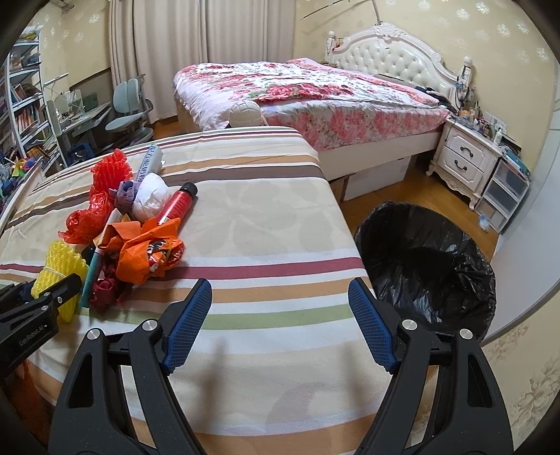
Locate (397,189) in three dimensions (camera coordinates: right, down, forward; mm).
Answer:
(816, -258, 1334)

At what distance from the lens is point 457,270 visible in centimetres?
28.4

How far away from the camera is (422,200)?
125.8cm

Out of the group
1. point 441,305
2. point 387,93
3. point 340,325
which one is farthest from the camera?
point 387,93

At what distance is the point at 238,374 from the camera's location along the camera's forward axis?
0.110 metres

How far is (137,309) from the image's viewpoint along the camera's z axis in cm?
13.3

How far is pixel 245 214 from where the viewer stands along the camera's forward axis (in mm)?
211

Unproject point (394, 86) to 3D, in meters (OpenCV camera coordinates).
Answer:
(0.843, -1.036, 1.190)

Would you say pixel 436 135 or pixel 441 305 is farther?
pixel 436 135

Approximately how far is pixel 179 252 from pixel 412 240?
37.6cm

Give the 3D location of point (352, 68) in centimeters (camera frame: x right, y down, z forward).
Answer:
(85.7, -188.1, 196.2)

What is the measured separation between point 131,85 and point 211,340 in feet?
8.377

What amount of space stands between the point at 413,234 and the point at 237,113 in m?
0.497

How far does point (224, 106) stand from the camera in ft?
1.850

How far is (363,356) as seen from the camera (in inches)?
4.72

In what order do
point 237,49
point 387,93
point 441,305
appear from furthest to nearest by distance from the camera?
1. point 237,49
2. point 387,93
3. point 441,305

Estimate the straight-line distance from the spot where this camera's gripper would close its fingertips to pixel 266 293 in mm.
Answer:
30

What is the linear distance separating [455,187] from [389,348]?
1.881m

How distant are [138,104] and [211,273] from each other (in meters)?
2.508

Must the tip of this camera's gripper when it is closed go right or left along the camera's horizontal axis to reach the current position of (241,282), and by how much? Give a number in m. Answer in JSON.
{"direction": "left", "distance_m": 0.031}

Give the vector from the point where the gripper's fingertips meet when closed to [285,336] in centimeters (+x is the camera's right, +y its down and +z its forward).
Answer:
(0.2, 3.7, 0.1)

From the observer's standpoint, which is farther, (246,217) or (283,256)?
(246,217)

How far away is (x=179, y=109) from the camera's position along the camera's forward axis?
5.605 ft

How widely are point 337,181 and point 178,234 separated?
968mm

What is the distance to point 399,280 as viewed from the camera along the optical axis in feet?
1.196

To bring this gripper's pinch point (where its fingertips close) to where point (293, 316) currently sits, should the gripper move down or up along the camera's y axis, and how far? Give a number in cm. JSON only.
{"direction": "down", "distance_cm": 2.7}

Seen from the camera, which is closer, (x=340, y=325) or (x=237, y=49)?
(x=340, y=325)
